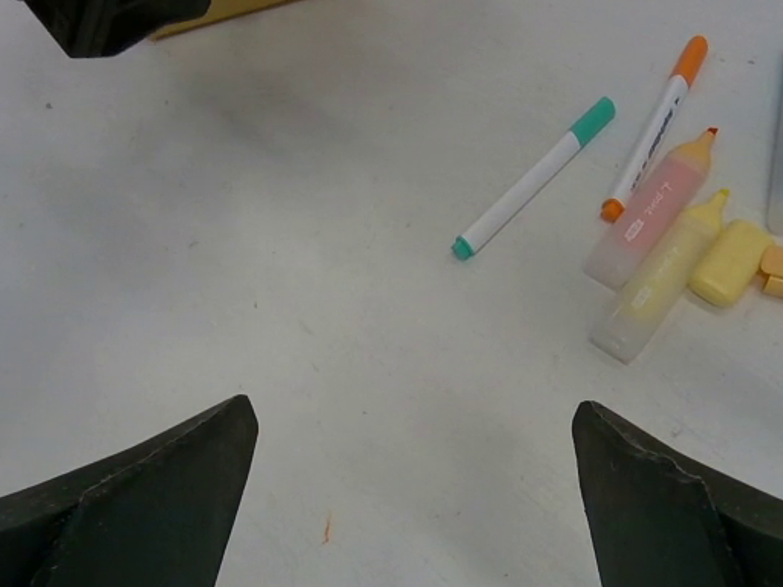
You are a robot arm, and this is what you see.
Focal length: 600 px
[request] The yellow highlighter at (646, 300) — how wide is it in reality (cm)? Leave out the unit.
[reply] 2.3
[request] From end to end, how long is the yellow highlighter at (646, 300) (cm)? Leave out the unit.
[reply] 10.3
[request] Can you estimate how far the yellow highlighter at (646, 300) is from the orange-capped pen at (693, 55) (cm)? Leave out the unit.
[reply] 15.4
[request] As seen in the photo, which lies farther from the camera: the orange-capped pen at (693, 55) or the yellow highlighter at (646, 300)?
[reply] orange-capped pen
